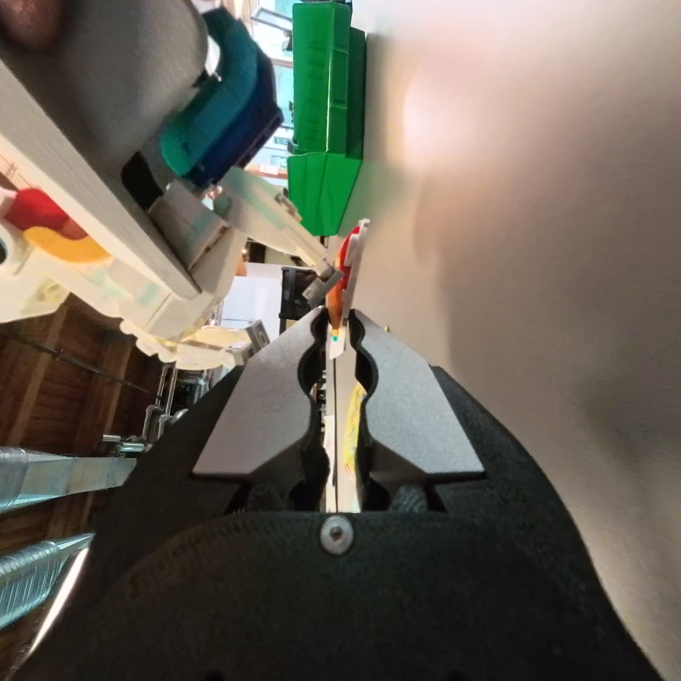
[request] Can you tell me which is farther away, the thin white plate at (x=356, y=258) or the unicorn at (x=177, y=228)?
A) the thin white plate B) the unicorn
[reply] A) the thin white plate
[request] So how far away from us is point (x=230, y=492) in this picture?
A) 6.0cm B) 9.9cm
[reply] A) 6.0cm
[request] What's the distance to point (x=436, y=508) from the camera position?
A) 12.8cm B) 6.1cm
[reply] B) 6.1cm
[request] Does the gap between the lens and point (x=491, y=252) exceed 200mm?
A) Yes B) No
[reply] B) No
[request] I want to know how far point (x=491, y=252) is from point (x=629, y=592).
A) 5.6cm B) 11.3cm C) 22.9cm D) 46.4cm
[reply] B) 11.3cm
